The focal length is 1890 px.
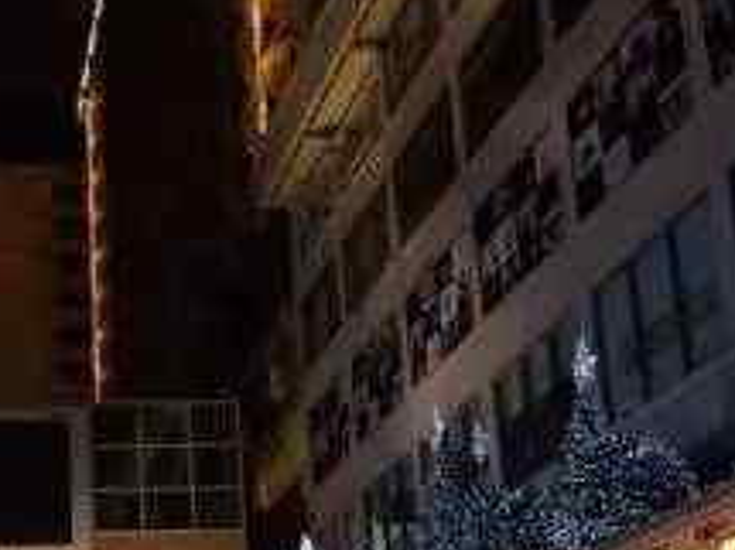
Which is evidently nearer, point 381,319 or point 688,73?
point 688,73

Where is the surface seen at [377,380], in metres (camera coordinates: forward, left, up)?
(40.78, -0.21, -2.28)

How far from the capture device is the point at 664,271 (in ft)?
80.0

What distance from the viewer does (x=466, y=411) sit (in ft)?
110

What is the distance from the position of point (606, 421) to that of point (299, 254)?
24182 mm

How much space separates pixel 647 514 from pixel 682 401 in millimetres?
3469

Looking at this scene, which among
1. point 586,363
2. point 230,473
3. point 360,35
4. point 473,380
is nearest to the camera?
point 586,363

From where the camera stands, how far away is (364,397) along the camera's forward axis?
1660 inches

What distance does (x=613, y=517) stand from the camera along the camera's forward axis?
20.9 m

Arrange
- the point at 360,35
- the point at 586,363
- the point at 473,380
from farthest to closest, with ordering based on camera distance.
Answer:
the point at 360,35 > the point at 473,380 > the point at 586,363

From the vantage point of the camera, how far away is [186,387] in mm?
65905

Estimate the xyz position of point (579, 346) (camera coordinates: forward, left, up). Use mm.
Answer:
(24931, -2746, -936)

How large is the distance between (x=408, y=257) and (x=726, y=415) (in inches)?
618

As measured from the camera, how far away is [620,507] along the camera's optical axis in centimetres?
2096

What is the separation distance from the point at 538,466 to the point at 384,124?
1197 centimetres

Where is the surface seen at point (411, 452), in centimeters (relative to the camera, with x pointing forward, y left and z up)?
(3774, -87, -353)

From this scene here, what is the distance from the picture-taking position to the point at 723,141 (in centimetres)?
2219

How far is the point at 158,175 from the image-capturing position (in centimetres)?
7624

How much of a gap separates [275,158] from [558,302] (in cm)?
1861

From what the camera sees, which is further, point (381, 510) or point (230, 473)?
point (230, 473)

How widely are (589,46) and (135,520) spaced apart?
24234 millimetres

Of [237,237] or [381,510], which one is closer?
[381,510]

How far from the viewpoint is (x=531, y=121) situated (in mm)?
29273
